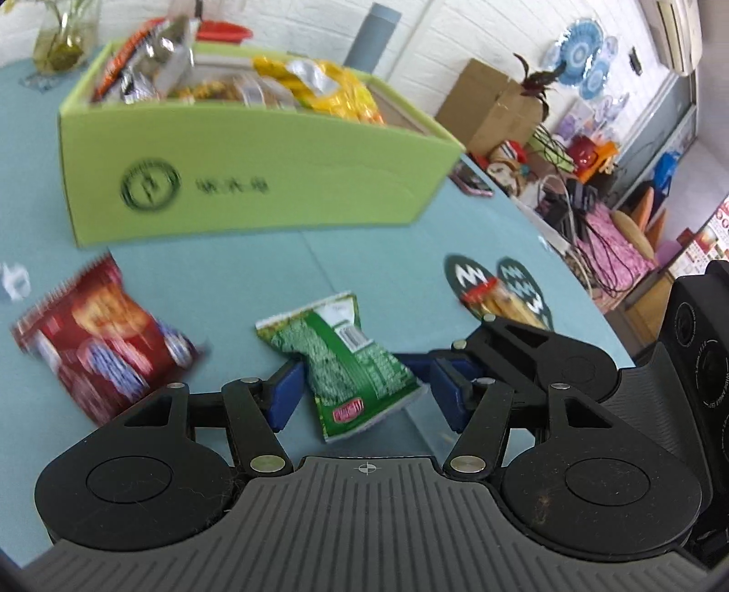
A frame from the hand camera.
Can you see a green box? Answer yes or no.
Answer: Yes
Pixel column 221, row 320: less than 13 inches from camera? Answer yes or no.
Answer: Yes
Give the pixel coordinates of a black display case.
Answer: Not in view
